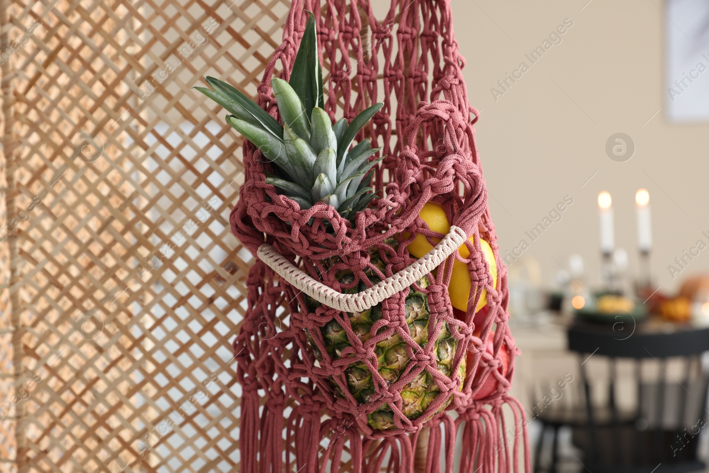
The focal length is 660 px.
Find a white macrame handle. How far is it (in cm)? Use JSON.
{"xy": [372, 291], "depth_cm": 47.8}
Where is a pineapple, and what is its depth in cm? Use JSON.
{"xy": [348, 193], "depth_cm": 50.9}
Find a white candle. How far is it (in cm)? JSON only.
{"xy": [606, 223], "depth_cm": 138.5}
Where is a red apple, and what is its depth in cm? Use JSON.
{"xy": [491, 377], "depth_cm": 54.1}
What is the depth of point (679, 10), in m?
2.003
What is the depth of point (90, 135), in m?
0.681
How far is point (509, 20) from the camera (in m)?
1.956
